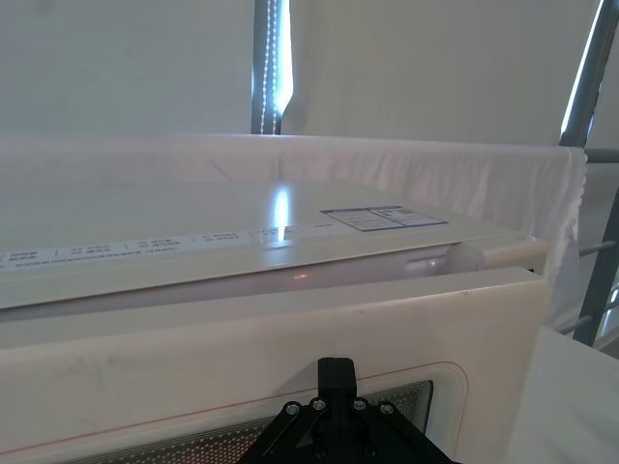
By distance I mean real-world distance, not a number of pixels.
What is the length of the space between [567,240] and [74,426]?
127.4 centimetres

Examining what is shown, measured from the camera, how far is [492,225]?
1.059 feet

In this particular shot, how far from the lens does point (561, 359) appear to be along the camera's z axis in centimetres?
57.4

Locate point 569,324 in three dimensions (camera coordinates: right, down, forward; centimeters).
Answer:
(107.0, 38.6, 158.8)

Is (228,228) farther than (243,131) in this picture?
No

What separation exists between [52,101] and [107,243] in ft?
1.560

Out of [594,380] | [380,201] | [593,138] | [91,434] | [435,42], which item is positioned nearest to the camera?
[91,434]

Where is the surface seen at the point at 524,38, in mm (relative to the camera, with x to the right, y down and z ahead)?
(664, -610, 1193)

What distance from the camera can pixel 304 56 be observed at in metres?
0.775

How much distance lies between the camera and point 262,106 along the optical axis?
75.7 cm

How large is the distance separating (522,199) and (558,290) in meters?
0.418

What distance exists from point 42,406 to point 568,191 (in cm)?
123.5

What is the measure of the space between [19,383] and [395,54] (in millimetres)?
954

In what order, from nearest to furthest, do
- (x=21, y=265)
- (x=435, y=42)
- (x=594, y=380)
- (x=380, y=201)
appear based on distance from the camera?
(x=21, y=265)
(x=380, y=201)
(x=594, y=380)
(x=435, y=42)

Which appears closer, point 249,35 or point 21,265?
point 21,265

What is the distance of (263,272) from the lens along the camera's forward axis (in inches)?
8.03

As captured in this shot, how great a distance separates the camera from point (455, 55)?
102.6 cm

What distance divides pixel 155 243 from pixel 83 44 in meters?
0.512

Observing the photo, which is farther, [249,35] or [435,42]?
[435,42]

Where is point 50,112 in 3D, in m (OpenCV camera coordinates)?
(-0.393, -0.179, 0.568)

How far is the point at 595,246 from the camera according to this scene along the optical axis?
1504 millimetres

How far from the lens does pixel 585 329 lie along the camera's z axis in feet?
5.501

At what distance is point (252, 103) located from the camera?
0.747 metres
